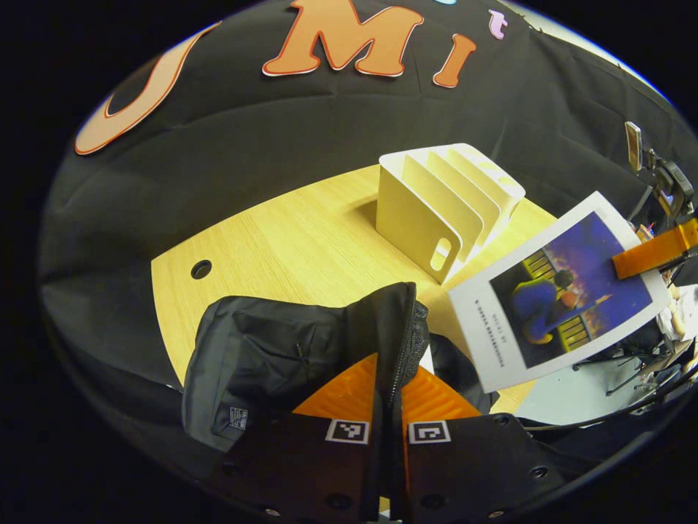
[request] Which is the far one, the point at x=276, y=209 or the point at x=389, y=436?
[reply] The point at x=276, y=209.
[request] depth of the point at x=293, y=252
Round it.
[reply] Around 56 centimeters.
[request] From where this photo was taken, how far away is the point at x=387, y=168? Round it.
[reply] Around 43 centimeters.
